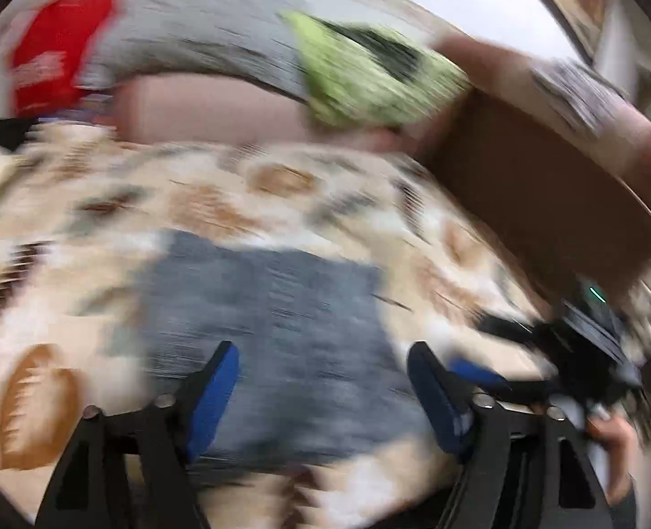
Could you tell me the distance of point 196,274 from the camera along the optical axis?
27.1 cm

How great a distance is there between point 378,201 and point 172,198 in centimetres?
37.9

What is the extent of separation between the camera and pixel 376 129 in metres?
0.700

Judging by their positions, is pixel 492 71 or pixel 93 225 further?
pixel 492 71

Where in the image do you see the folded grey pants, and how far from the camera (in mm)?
[268,323], 267 mm

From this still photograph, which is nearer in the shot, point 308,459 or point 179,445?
point 179,445

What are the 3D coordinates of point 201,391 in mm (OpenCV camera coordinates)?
(-39, 40, 74)

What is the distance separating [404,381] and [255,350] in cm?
15.4

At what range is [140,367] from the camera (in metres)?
0.192

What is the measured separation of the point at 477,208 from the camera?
67.9 centimetres

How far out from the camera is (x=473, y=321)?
1.194 feet

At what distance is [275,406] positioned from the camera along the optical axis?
0.206 metres

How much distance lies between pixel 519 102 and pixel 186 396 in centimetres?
86.0

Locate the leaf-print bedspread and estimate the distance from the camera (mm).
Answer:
[96, 215], 296 mm

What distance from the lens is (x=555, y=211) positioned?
473mm

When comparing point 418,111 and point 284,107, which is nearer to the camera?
point 284,107

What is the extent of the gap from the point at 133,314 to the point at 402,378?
0.285m

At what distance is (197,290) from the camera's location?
0.855ft

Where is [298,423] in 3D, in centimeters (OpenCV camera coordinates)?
(-2.2, 13.1, 20.1)
